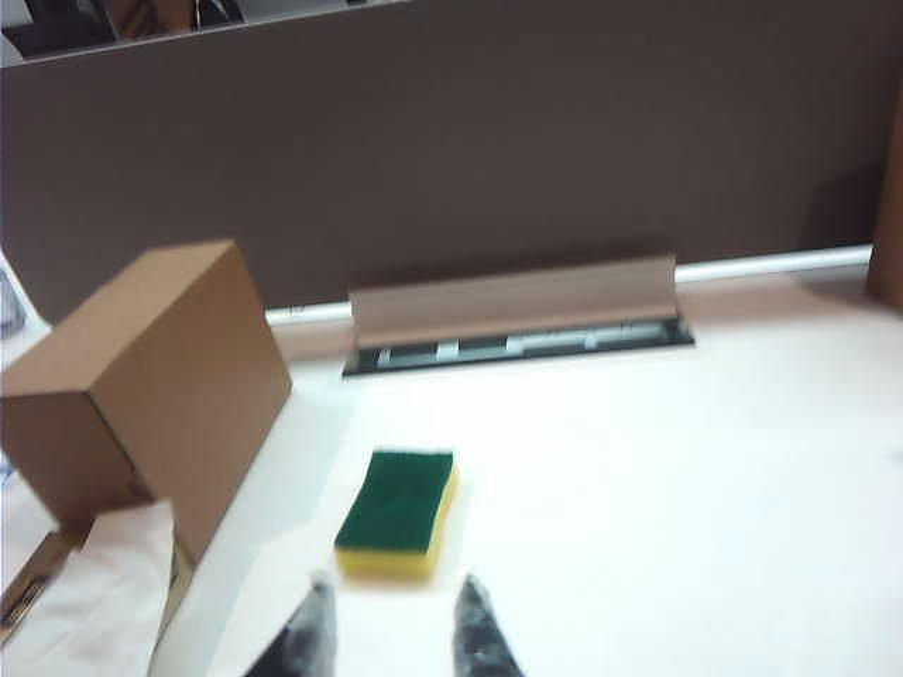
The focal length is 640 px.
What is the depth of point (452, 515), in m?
0.502
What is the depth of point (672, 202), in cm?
70.8
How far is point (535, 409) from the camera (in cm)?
60.2
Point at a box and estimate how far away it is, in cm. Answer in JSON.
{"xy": [148, 388], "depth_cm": 45.6}
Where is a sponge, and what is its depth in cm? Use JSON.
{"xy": [398, 512], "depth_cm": 47.4}
